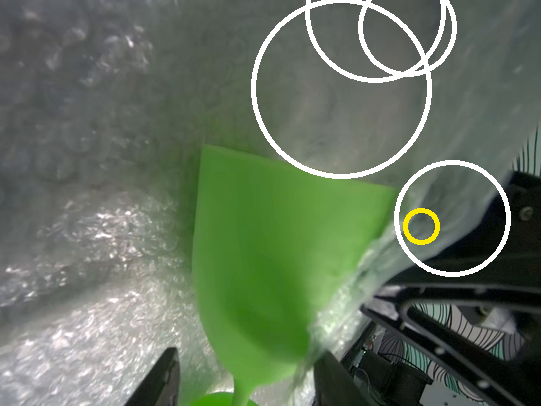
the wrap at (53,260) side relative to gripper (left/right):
Left.
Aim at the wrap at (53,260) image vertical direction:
Up.
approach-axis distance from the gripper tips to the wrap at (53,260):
0.007 meters.
